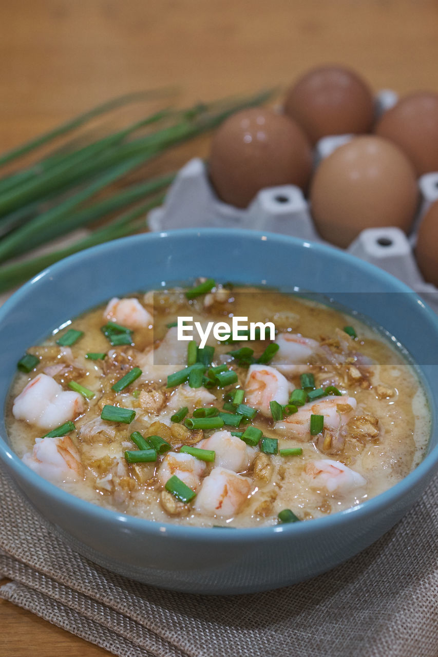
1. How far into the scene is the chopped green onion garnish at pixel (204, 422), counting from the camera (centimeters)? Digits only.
33.2
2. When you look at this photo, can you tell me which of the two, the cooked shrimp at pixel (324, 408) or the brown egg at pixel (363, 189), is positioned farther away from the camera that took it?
brown egg
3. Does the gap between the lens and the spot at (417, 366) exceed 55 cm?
no
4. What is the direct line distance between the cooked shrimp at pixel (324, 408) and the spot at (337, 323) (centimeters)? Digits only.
5.8
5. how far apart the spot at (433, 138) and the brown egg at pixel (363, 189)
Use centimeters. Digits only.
6.1
